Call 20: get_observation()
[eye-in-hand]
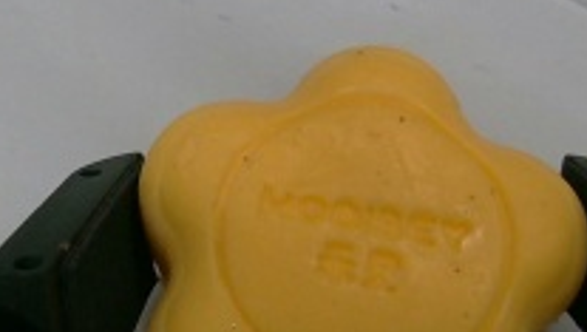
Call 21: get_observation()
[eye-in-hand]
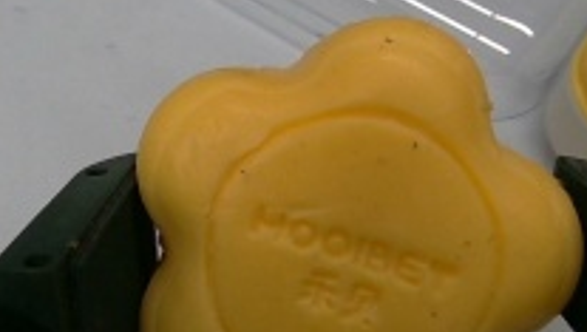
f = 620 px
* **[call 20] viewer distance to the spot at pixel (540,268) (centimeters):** 6.8
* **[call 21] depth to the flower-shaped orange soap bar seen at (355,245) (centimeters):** 7.3
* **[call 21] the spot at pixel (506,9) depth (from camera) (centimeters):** 20.4
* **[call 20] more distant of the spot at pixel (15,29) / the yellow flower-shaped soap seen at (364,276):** spot at pixel (15,29)
